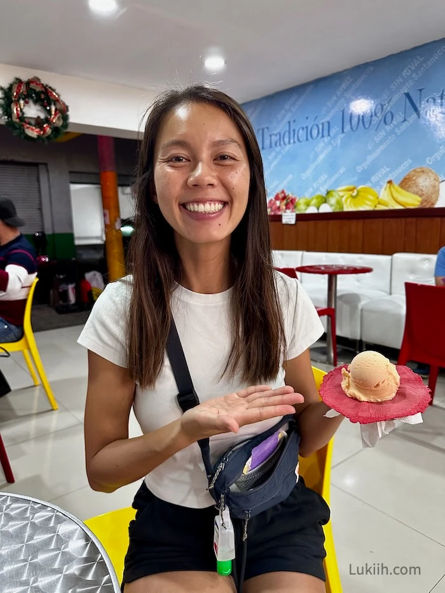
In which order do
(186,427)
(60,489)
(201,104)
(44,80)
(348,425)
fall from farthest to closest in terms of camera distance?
(44,80) → (348,425) → (60,489) → (201,104) → (186,427)

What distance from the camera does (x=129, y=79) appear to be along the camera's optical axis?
16.7ft

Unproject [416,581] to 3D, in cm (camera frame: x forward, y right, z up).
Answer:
(154, 75, -110)

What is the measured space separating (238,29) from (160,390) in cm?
402

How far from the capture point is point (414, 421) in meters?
0.77

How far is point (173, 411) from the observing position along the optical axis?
3.14ft

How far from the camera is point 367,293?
448 centimetres

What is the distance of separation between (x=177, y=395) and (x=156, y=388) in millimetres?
55

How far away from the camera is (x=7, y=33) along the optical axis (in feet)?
12.4

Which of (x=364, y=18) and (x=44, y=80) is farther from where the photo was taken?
(x=44, y=80)

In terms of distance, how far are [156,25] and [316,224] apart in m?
3.08

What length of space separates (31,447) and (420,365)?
3.33 meters

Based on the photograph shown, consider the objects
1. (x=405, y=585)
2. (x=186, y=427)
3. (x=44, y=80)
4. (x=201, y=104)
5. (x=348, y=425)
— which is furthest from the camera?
(x=44, y=80)

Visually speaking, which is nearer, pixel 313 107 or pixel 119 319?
pixel 119 319

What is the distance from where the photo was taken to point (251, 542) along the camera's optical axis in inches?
36.4

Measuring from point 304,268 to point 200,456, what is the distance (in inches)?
130

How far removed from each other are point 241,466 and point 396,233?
4471 millimetres

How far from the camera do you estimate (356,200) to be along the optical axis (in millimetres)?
5070

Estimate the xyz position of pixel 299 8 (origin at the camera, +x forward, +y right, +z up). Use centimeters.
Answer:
(350, 68, 253)

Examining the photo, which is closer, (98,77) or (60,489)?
(60,489)

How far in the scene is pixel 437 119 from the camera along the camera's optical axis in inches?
166

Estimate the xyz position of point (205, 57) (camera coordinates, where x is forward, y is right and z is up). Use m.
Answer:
(4.48, -0.20, 2.69)

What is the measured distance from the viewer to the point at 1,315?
297cm
